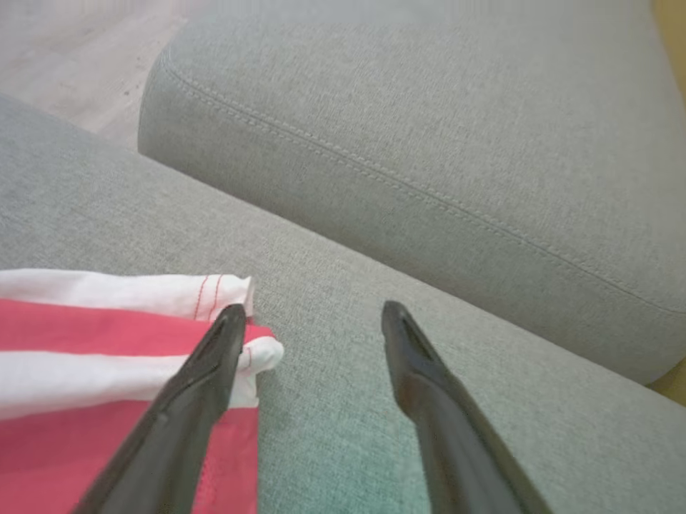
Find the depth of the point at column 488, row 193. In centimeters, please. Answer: 28.4
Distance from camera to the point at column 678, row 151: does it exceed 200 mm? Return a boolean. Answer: True
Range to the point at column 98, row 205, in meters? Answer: 0.156
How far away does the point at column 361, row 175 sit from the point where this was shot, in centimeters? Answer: 28.5
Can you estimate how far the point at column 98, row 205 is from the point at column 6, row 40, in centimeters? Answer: 95.3
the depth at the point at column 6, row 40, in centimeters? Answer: 71.1
